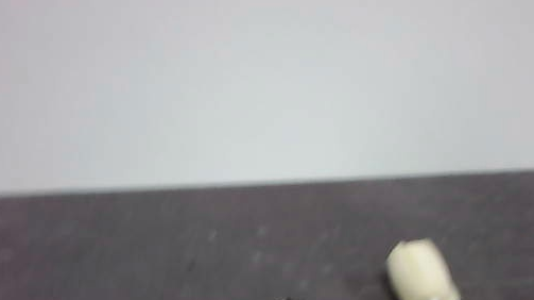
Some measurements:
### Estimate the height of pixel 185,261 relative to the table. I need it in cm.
about 0.0 centimetres

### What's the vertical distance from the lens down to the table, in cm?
about 27.0 centimetres

